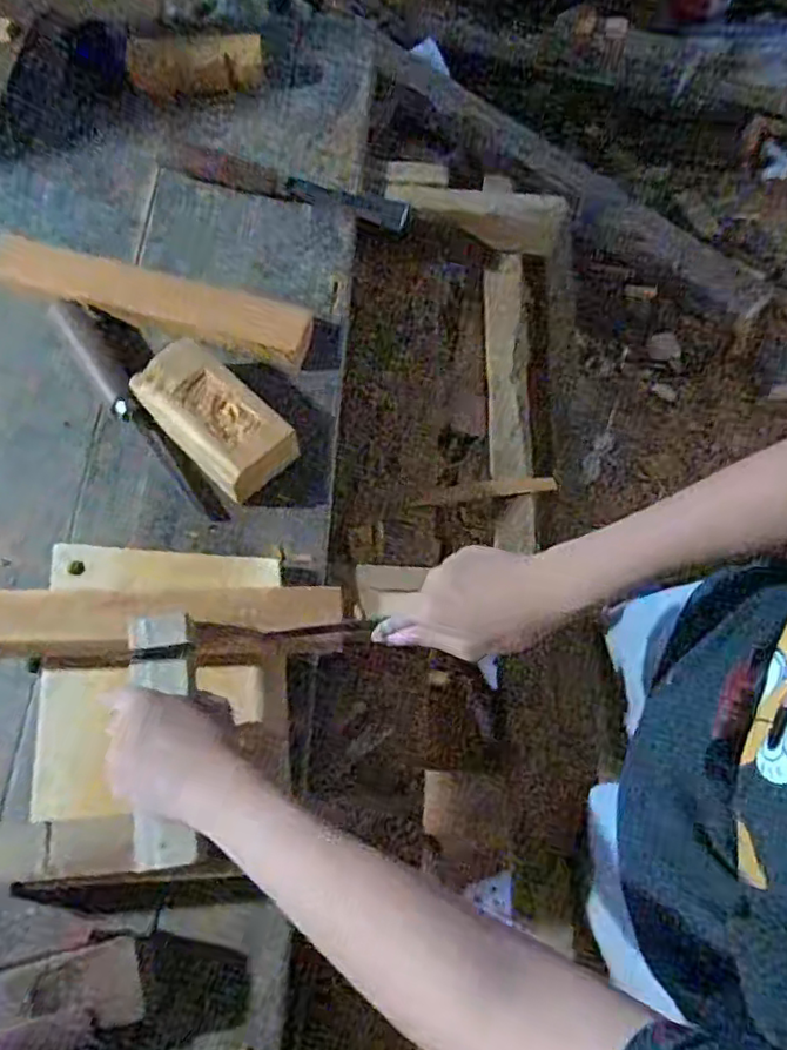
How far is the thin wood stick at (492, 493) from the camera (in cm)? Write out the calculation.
Endpoints: (413, 501), (556, 481)
Real size ≈ 14.7 cm
Apparent size = sqrt((556 - 413)^2 + (501 - 481)^2) = 144 px
Focal length ≈ 720 px
Distance from the camera = focal length * real size / apparent size = 720 * 14.7 / 144 = 73.5 cm
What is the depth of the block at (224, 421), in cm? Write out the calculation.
Endpoints: (155, 354), (274, 478)
Real size ≈ 15.0 cm
Apparent size = sqrt((274 - 155)^2 + (478 - 354)^2) = 172 px
Distance from the camera = focal length * real size / apparent size = 720 * 15.0 / 172 = 62.8 cm
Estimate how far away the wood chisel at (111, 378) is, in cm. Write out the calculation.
Endpoints: (74, 303), (221, 522)
Real size ≈ 23.3 cm
Apparent size = sqrt((221 - 74)^2 + (522 - 303)^2) = 264 px
Distance from the camera = focal length * real size / apparent size = 720 * 23.3 / 264 = 63.5 cm
